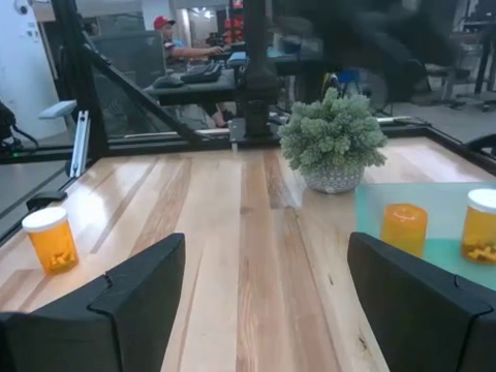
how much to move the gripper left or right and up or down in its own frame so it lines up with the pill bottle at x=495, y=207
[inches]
To line the gripper up with the pill bottle at x=495, y=207 in its own frame, it should move 9.4 in to the right and 2.9 in down.
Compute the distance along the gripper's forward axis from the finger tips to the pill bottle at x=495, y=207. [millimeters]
Along where the gripper points, the separation between its tips and the pill bottle at x=495, y=207 is 196 mm.
